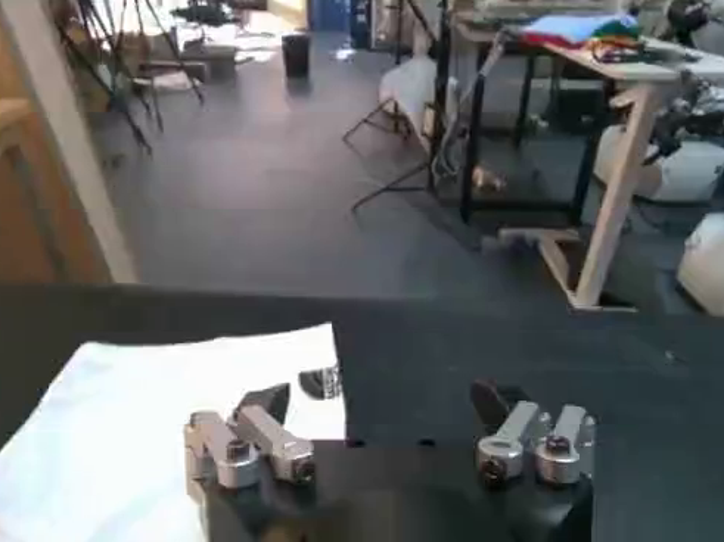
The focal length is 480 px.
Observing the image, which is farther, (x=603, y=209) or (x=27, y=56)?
(x=603, y=209)

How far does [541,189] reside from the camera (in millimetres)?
2612

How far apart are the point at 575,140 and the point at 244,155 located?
2.225 meters

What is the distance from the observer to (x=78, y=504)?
0.241 meters

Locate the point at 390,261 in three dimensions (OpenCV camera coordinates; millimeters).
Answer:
(113, -38, 1961)

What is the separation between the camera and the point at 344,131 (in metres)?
3.413

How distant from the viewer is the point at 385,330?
352 mm

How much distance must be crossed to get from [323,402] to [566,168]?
2.931 m

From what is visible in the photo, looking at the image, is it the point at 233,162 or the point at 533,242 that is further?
the point at 233,162

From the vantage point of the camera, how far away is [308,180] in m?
2.678

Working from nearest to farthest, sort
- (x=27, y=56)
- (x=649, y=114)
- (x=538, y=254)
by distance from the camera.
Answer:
(x=27, y=56) < (x=649, y=114) < (x=538, y=254)

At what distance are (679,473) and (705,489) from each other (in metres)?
0.013

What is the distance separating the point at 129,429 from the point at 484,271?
1.721 m

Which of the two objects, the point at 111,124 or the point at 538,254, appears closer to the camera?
the point at 538,254

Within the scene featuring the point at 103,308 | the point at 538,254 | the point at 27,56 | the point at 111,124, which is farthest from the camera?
the point at 111,124

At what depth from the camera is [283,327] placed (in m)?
0.355

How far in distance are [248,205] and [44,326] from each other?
2.132 metres

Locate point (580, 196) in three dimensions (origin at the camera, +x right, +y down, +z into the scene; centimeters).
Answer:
(99.5, -33.9, 219.2)

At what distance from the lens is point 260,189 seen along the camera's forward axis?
8.496ft

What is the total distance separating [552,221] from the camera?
222.8 centimetres

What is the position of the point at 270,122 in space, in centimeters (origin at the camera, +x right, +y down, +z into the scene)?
(-68.6, -110.7, 360.3)

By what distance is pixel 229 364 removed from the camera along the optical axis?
323 mm

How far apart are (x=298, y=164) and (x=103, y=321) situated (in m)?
2.631
